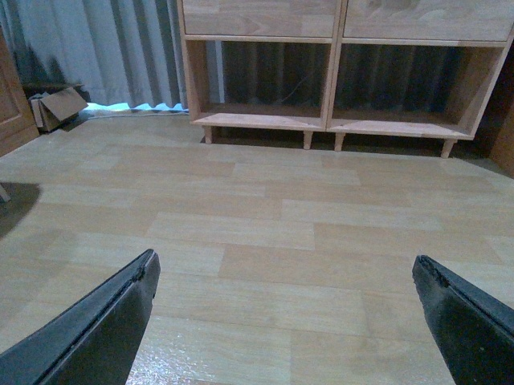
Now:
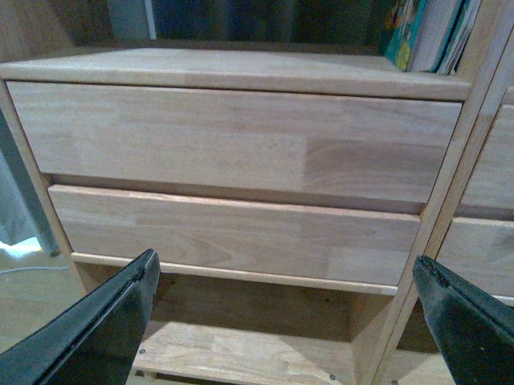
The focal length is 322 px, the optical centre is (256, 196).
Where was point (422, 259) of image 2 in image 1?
on the gripper
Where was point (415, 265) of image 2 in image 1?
on the gripper
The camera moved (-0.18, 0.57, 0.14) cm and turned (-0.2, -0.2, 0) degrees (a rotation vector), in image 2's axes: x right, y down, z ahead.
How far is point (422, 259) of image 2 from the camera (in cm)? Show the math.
In image 1: it moves with the camera, so can't triangulate
Estimated depth ≈ 10.0 cm
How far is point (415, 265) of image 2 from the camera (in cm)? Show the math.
In image 1: it moves with the camera, so can't triangulate
Estimated depth ≈ 10.1 cm
